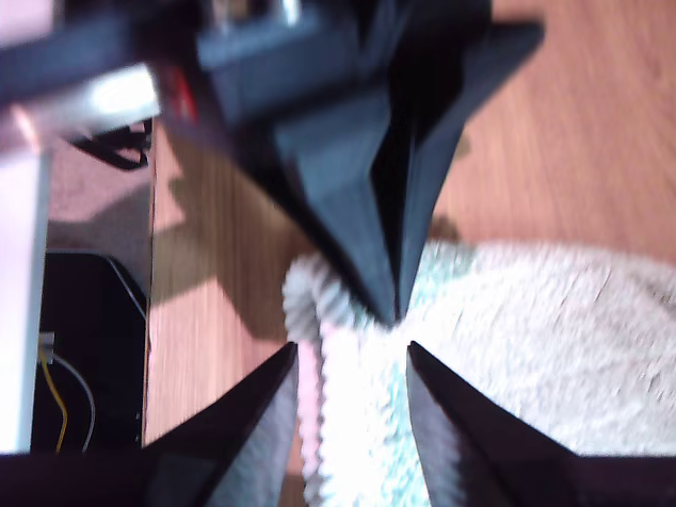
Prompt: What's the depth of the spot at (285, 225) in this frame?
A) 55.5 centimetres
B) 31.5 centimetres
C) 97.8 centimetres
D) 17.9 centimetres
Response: D)

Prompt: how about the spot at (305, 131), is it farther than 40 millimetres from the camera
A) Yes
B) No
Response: A)

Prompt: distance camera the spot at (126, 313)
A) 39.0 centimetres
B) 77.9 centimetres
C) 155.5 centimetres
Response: B)

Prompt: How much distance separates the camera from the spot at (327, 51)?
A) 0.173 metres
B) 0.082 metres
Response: B)

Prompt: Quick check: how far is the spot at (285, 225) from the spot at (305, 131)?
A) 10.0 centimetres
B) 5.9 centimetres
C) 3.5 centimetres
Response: A)

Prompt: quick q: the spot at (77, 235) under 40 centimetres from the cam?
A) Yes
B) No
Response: B)

